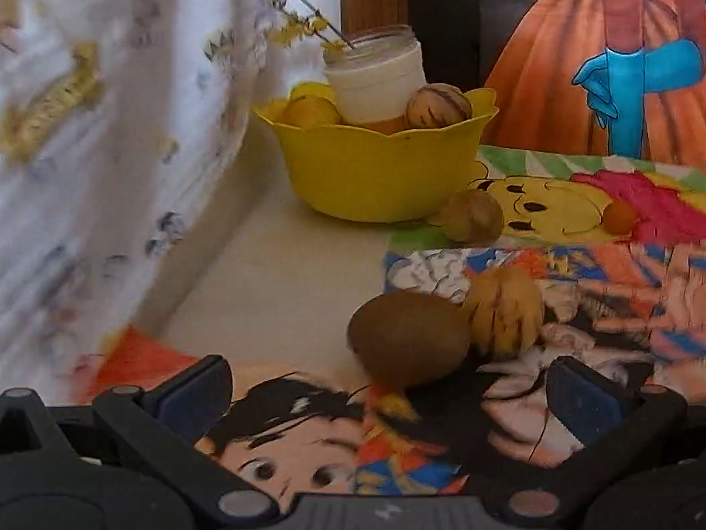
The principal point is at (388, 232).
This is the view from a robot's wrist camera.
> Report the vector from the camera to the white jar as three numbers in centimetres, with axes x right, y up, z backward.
(-1.1, 12.6, -36.8)
